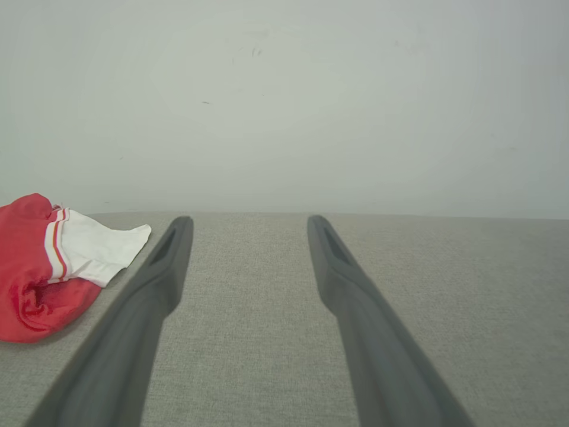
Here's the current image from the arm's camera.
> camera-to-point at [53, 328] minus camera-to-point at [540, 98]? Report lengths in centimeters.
-36.6 cm.
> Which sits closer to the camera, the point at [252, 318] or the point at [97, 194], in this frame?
The point at [252, 318].
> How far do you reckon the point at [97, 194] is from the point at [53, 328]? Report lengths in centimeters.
52.9 cm.
